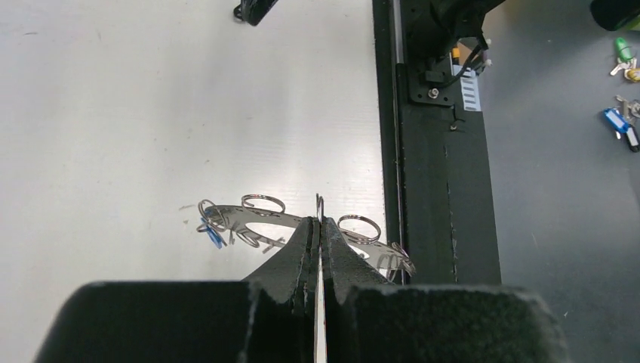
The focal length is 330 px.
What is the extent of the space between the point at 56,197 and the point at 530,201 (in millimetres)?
587

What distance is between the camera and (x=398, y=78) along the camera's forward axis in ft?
1.518

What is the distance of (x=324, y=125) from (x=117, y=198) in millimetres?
251

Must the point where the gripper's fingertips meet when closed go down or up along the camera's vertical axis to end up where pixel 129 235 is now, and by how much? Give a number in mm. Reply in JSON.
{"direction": "down", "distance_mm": 36}

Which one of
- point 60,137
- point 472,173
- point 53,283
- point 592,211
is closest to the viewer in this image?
point 53,283

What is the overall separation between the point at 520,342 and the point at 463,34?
1.481 ft

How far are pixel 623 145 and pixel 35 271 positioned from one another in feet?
2.666

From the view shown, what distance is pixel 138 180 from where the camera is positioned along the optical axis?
358 mm

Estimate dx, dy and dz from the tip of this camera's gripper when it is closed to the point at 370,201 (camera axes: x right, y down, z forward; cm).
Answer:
(5.9, 0.3, 26.0)

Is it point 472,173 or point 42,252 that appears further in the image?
point 472,173

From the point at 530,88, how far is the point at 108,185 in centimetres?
60.1

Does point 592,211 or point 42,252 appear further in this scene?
point 592,211

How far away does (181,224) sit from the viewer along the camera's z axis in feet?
1.171

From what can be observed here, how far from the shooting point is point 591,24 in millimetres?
575

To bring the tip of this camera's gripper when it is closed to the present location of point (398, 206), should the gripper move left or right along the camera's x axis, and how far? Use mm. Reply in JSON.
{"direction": "right", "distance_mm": 98}

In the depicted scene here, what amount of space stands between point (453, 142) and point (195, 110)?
1.120 feet

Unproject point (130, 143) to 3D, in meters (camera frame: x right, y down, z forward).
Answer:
(-0.217, -0.046, 0.365)

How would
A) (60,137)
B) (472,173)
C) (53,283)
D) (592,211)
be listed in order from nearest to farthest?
(53,283) → (60,137) → (472,173) → (592,211)

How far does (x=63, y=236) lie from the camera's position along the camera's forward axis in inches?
13.02

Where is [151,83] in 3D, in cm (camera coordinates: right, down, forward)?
(-20.5, -11.9, 38.4)

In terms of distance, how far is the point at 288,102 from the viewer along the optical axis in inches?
16.37

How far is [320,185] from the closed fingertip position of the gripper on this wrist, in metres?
0.251

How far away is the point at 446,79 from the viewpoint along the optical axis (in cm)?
46.6

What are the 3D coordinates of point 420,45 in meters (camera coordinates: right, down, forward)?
(0.135, -0.195, 0.459)

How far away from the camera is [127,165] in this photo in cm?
35.8

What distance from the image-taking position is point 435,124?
1.497 feet

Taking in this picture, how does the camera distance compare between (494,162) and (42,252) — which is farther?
(494,162)
